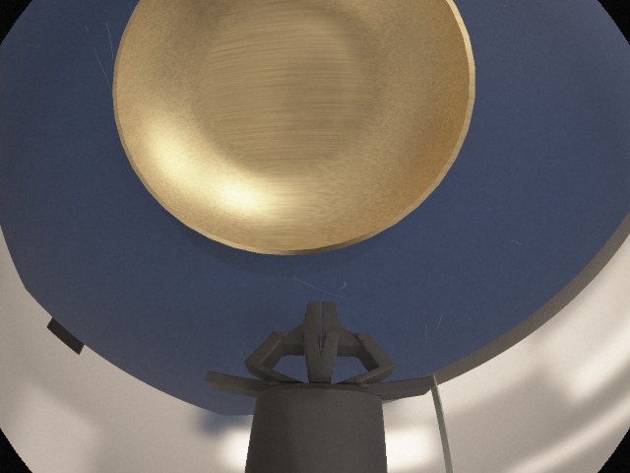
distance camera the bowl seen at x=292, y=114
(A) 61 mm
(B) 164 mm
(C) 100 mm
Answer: (C)
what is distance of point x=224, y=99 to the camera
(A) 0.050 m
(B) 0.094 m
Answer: (B)
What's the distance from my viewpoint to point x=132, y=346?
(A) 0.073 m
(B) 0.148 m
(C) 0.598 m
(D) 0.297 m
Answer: (D)
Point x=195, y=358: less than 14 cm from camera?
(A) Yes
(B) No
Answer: (B)
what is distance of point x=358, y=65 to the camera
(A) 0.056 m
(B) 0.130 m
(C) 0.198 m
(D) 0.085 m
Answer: (D)
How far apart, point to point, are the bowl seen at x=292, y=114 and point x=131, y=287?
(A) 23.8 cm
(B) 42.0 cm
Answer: (A)
